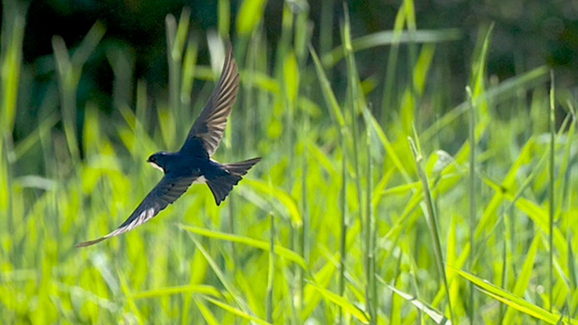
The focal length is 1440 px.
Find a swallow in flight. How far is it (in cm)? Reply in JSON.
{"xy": [194, 156], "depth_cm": 139.1}
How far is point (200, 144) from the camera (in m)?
1.422
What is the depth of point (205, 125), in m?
1.445
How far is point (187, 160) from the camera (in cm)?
138.5
